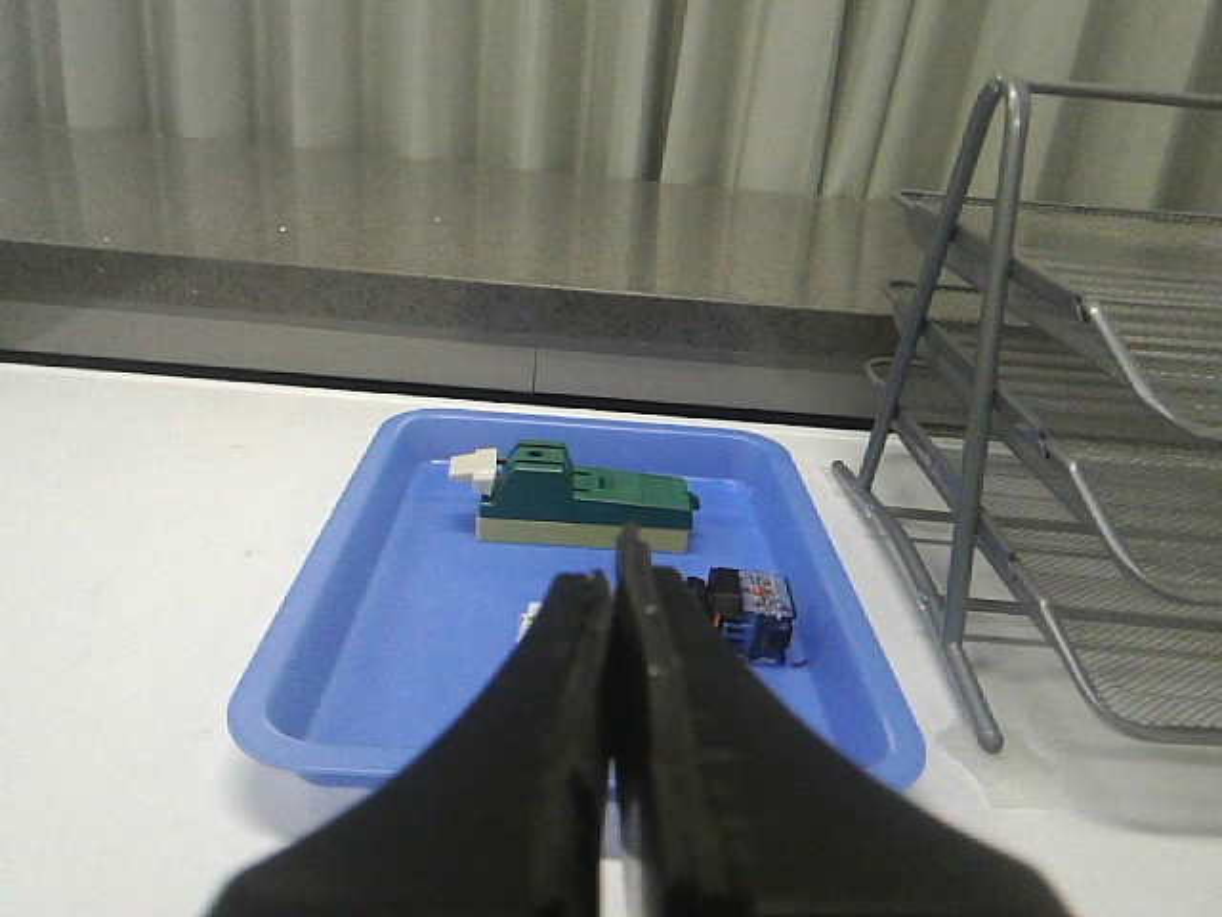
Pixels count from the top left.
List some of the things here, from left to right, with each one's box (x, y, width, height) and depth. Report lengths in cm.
blue tray: [229, 411, 695, 378]; 45.4 cm
green plastic part: [479, 439, 220, 92]; 51.3 cm

